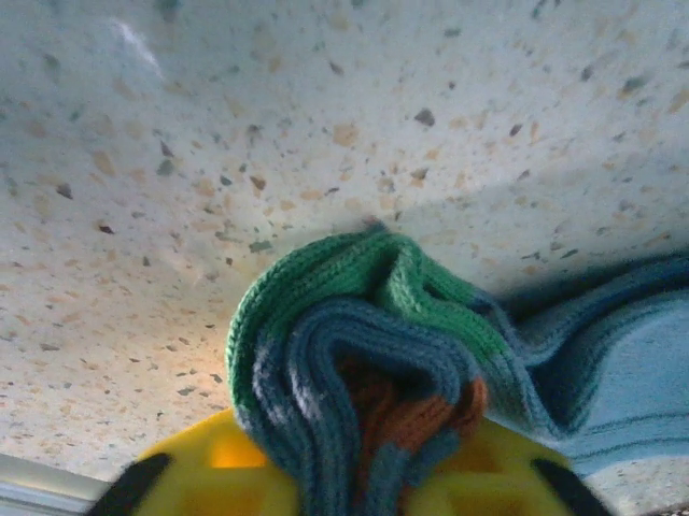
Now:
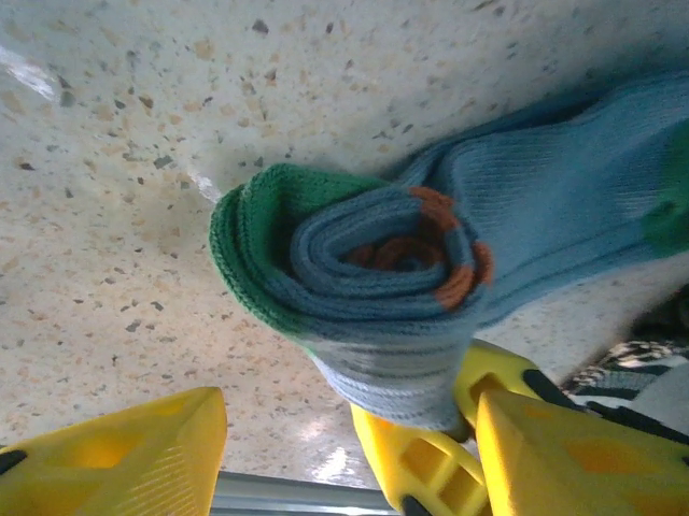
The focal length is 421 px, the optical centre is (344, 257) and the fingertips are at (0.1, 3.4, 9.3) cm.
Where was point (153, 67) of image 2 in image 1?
[276, 146]
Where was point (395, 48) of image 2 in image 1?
[593, 164]
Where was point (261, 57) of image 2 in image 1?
[414, 152]
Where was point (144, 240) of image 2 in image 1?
[219, 318]
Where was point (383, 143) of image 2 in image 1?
[533, 265]
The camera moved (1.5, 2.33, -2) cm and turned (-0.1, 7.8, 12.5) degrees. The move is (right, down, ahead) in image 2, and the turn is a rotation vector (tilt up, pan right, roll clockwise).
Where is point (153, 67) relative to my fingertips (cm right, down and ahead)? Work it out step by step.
Same point in image 1: (276, 146)
Lens distortion: small
Without the rotation = (276, 146) rotated by (0.1, -7.8, -12.5) degrees = (192, 166)
Disparity in y = 166 - 67 = 99 px
Pixels from centre = 166 - 257 = -91 px
Depth = (focal length · move down - pixels from centre · move ahead) / disparity = (421 · 2.33 - (-91) · (-2)) / 99 = (980.93 - 182) / 99 = 798.93 / 99 = 8.1 cm
Right of the camera = (x - centre x) · depth / focal length = (153 - 344) · 8.1 / 421 = -3.7 cm
Down from the camera = (y - centre y) · depth / focal length = (67 - 257) · 8.1 / 421 = -3.7 cm
From the fingertips = (right, down, depth) - fingertips = (-3.7, -3.7, 8.1) - (0.1, 3.4, 9.3) = (-3.8, -7.1, -1.2) cm
Would the fingertips close on that exact spot? no
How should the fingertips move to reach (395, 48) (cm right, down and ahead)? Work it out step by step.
Same point in image 1: (593, 164)
Lens distortion: small
Without the rotation = (593, 164) rotated by (0.1, -7.8, -12.5) degrees = (498, 127)
Disparity in x = 498 - 395 = 103 px
Pixels from centre = 498 - 344 = 154 px
Depth = (focal length · move right - pixels from centre · move ahead) / disparity = (421 · 1.5 - 154 · (-2)) / 103 = (631.5 - (-308)) / 103 = 939.5 / 103 = 9.1 cm
Right of the camera = (x - centre x) · depth / focal length = (395 - 344) · 9.1 / 421 = 1.1 cm
Down from the camera = (y - centre y) · depth / focal length = (48 - 257) · 9.1 / 421 = -4.5 cm
From the fingertips = (right, down, depth) - fingertips = (1.1, -4.5, 9.1) - (0.1, 3.4, 9.3) = (1.0, -7.9, -0.2) cm
Would the fingertips close on that exact spot? no
